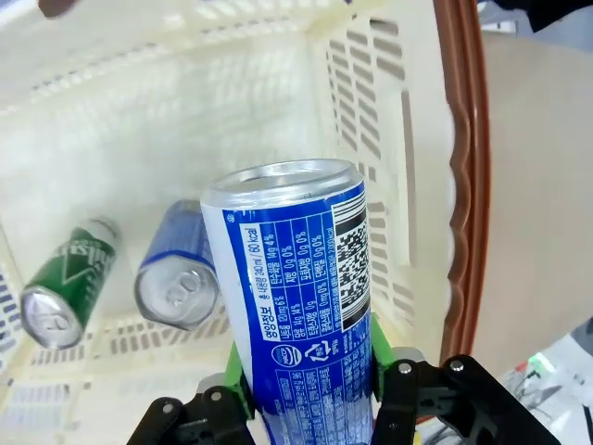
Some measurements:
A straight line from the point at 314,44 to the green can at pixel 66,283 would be 0.262 meters long.
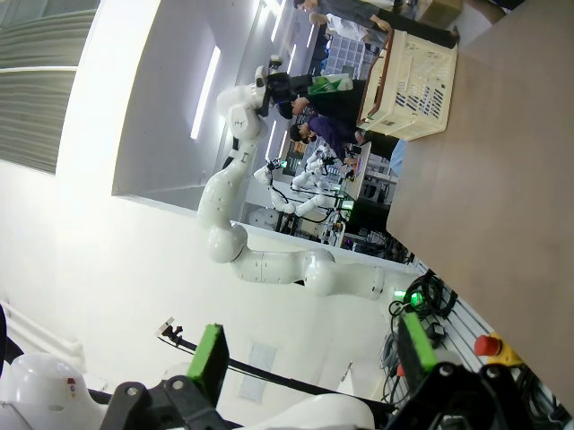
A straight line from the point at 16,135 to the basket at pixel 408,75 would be 4.544 meters long.
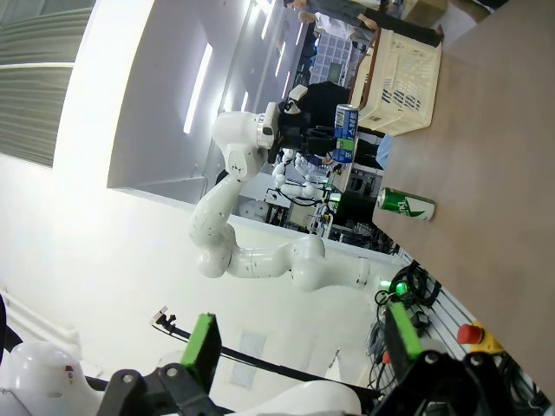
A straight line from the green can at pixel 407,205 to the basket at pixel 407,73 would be 0.377 meters long.
